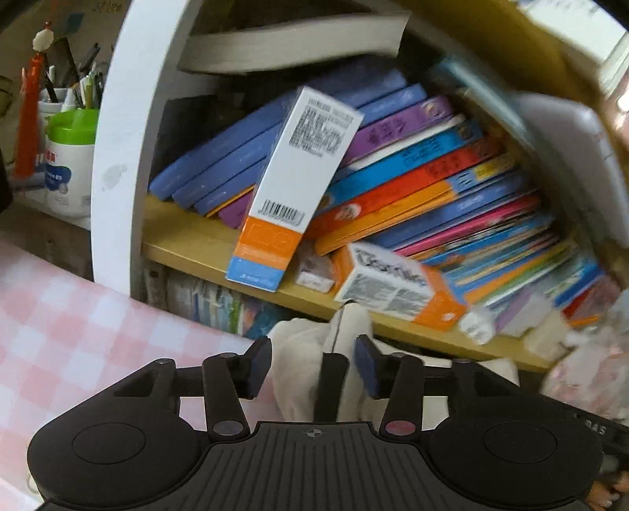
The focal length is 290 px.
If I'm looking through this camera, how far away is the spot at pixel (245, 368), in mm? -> 95 mm
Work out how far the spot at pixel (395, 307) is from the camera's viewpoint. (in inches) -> 10.5 in
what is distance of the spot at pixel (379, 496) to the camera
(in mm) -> 40 mm
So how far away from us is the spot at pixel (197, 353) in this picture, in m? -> 0.192 m
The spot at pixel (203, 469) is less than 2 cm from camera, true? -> No
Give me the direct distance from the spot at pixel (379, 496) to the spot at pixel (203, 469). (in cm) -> 3.4 cm
